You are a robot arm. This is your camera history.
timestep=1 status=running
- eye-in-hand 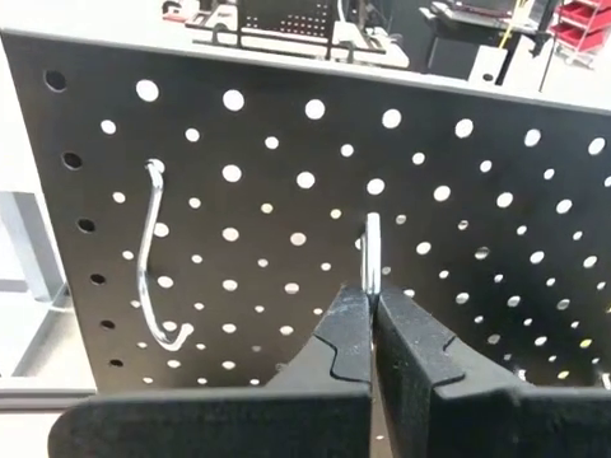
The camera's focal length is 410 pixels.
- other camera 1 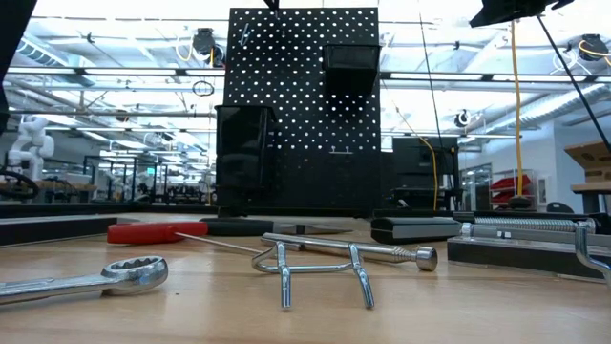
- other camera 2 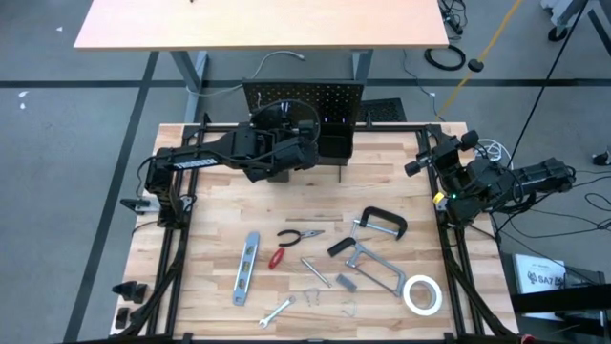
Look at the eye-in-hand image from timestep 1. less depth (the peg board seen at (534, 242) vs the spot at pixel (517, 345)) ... the peg board seen at (534, 242)
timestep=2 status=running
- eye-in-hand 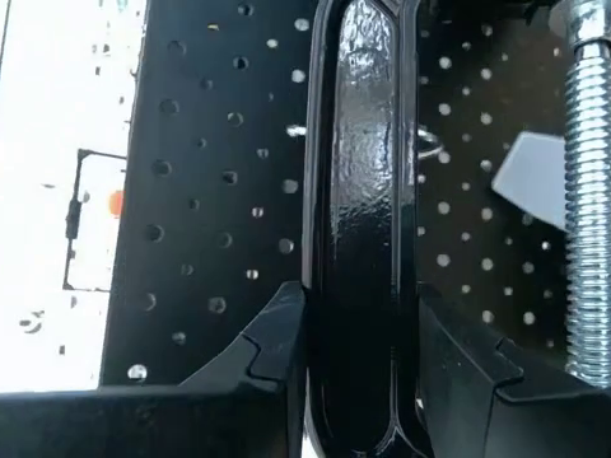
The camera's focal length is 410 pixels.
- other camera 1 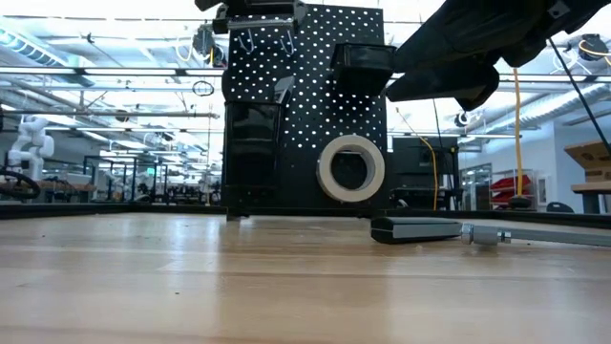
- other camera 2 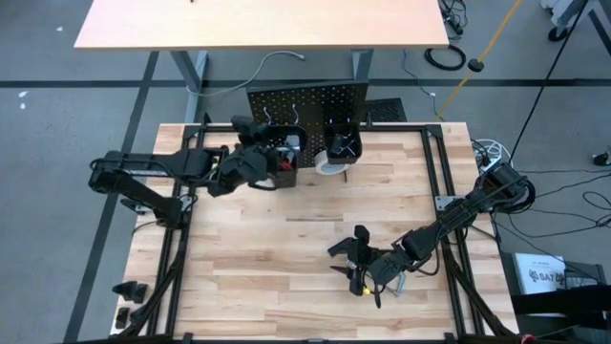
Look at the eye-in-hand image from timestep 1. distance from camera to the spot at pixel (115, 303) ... 6.7 in
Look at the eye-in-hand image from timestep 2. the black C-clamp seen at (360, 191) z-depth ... 4.0 in
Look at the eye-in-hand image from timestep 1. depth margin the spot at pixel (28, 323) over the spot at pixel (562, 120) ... 50.1 in
